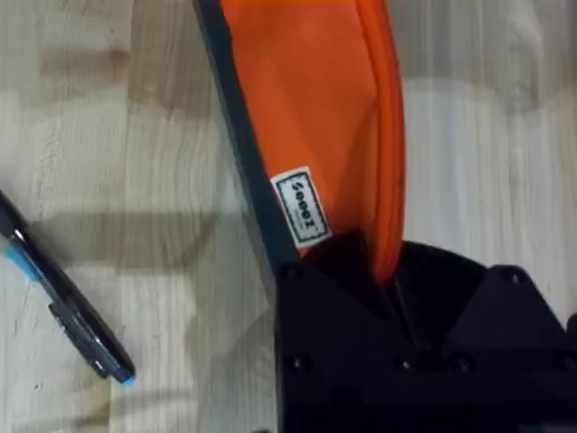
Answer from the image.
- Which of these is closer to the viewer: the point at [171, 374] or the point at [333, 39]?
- Going with the point at [333, 39].
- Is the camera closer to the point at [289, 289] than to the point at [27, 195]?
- yes
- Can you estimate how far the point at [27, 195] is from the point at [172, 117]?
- Best guess: 88 millimetres.
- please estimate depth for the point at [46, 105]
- The camera is 232 millimetres from the point at [46, 105].
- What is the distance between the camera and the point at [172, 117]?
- It's 249 millimetres away.
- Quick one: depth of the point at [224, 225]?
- About 249 millimetres from the camera.
